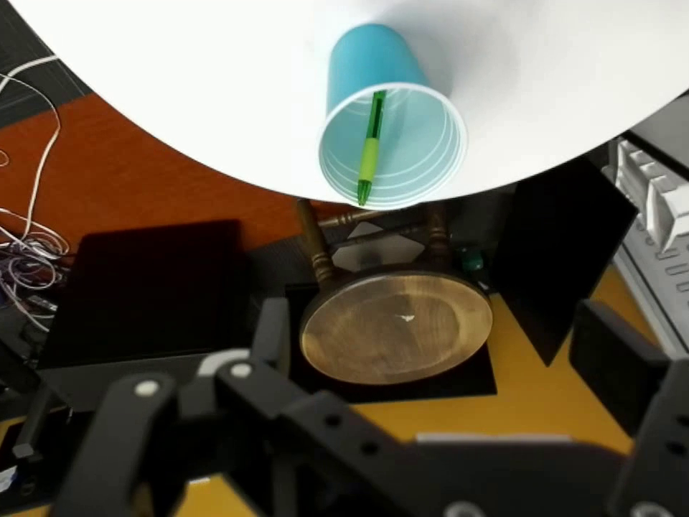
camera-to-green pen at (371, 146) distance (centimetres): 36
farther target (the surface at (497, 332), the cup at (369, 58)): surface at (497, 332)
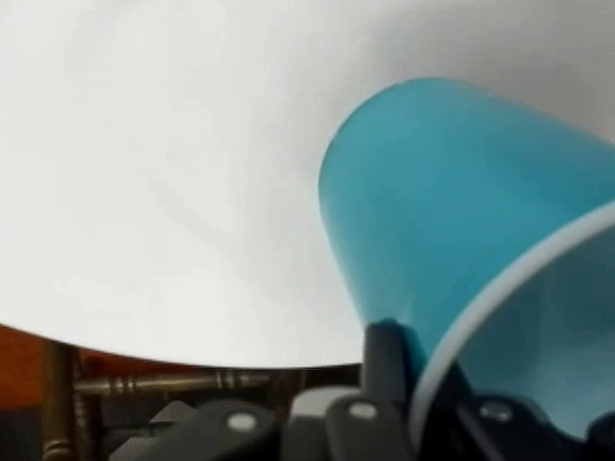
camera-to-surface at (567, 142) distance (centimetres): 18
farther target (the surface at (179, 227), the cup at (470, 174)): surface at (179, 227)
